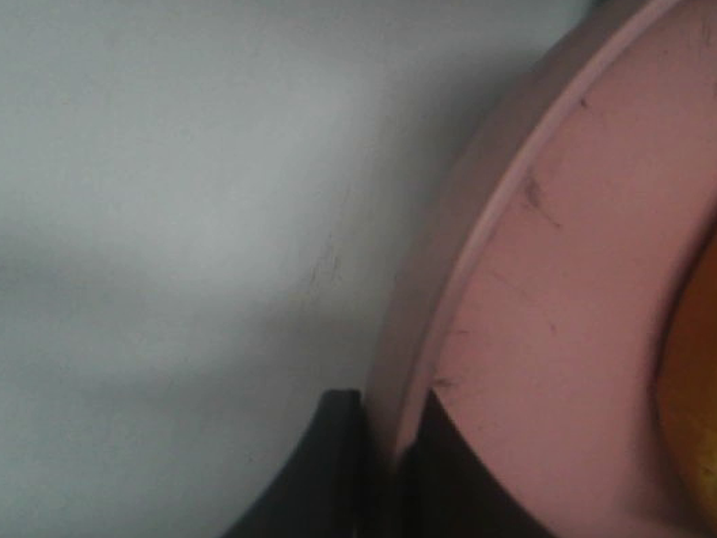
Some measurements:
<question>At which pixel can you see the pink plate, and how far away, in centimeters?</question>
<answer>x=592, y=235, 13.9 centimetres</answer>
